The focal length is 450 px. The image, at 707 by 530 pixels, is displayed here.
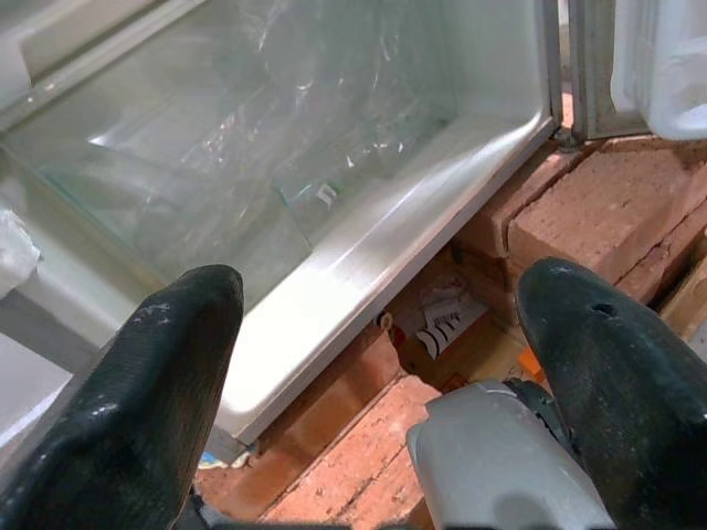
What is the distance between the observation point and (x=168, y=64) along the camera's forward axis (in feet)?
0.975

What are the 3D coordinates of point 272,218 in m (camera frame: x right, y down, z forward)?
(-0.077, -0.041, 0.399)

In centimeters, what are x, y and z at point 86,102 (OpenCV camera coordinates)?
(-16.9, -10.0, 27.4)

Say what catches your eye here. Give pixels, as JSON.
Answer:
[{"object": "clear crisper drawer", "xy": [277, 166]}]

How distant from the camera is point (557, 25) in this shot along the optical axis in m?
0.381

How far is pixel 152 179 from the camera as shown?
0.322 meters

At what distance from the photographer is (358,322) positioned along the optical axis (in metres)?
0.378

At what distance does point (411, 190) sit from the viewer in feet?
1.454

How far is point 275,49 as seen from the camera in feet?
1.124

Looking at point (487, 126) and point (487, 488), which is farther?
point (487, 126)

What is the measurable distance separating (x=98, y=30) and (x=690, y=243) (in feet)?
1.848

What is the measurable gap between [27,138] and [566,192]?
1.448 ft

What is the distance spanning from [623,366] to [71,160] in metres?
0.320

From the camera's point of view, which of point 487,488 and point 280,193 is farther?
point 280,193

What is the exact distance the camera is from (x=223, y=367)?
3.79 inches

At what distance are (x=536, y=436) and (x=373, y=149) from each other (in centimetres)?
32.0

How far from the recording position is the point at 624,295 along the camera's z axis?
79mm

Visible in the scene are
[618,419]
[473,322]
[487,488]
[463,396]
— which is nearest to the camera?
[618,419]
